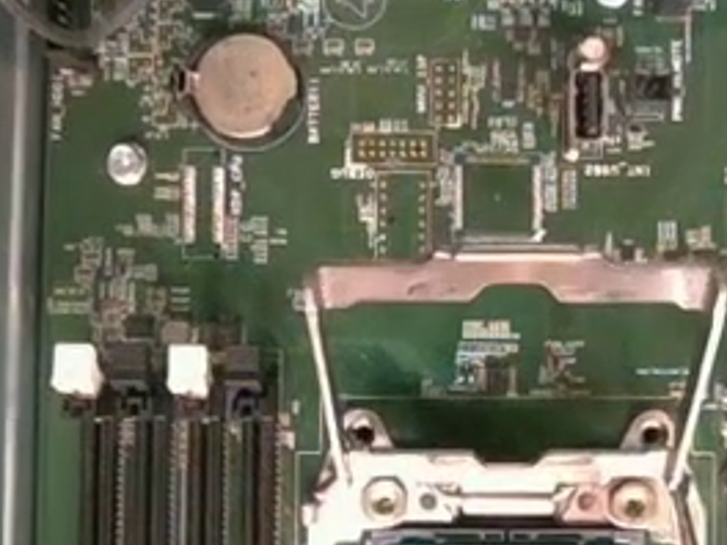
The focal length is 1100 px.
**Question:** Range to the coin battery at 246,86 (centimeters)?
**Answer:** 21.2

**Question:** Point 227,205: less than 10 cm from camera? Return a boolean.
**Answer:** false

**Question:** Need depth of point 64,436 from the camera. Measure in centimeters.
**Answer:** 21.5

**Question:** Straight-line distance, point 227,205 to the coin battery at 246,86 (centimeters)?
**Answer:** 2.3

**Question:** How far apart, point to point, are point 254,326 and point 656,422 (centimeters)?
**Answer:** 7.9

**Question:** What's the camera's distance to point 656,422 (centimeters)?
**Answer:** 20.4

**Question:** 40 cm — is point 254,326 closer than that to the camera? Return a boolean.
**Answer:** true

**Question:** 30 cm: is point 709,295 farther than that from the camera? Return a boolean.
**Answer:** false

